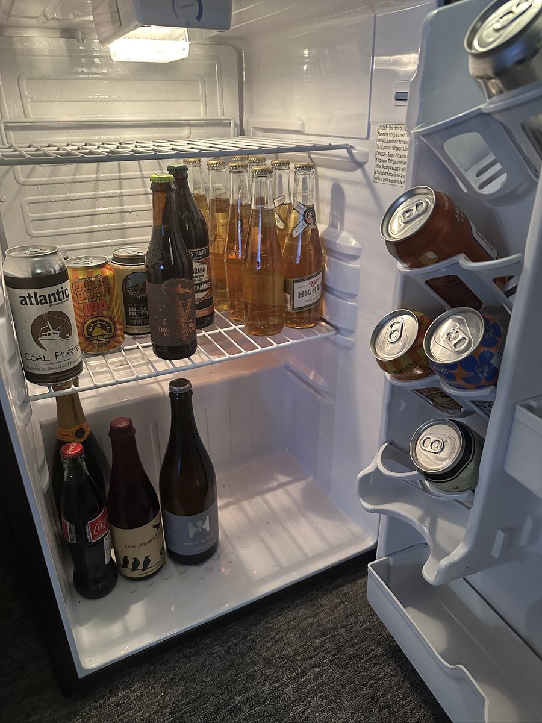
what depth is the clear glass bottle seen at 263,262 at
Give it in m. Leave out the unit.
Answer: 0.987
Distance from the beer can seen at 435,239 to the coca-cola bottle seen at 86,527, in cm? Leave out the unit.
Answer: 59.0
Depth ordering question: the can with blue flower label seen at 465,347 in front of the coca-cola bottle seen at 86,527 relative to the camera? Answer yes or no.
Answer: yes
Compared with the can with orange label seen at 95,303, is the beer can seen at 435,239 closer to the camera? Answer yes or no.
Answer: yes
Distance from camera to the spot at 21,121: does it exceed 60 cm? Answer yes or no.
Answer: yes
